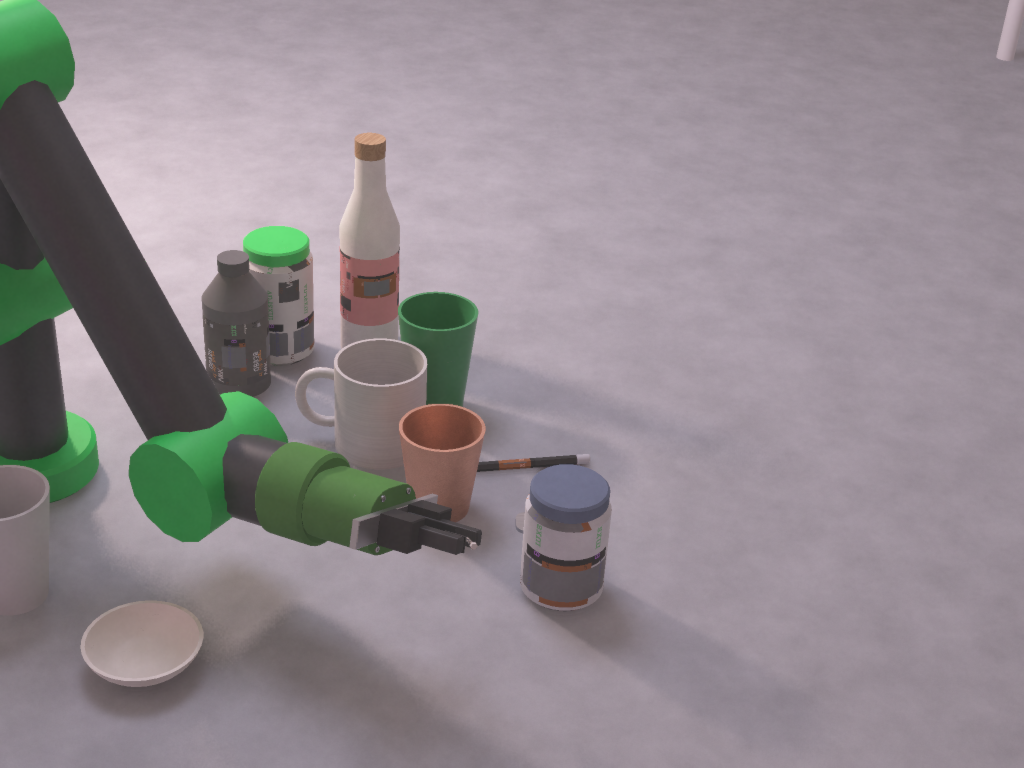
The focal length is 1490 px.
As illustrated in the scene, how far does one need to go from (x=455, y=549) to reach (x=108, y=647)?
0.295 metres

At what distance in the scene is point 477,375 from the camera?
1.523 m

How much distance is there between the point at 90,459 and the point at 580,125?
101.5 cm

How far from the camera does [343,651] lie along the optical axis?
3.818ft

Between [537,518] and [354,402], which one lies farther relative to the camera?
[354,402]

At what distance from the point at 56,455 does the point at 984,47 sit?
1.798 meters

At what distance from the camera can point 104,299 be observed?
1126mm

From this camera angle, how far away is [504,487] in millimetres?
1360

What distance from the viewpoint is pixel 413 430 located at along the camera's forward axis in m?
1.309

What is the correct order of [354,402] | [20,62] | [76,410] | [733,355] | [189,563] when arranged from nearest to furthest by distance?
[20,62] → [189,563] → [354,402] → [76,410] → [733,355]

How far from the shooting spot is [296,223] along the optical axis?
1.796m

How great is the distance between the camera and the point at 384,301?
1.507m

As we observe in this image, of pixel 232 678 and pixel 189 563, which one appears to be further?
pixel 189 563

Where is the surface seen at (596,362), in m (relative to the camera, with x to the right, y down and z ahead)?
(0.088, -0.022, 1.558)

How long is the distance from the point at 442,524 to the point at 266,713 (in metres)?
0.193

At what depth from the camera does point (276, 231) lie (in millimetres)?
1490

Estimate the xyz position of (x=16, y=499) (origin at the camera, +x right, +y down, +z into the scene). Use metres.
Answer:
(-0.394, 0.092, 1.188)
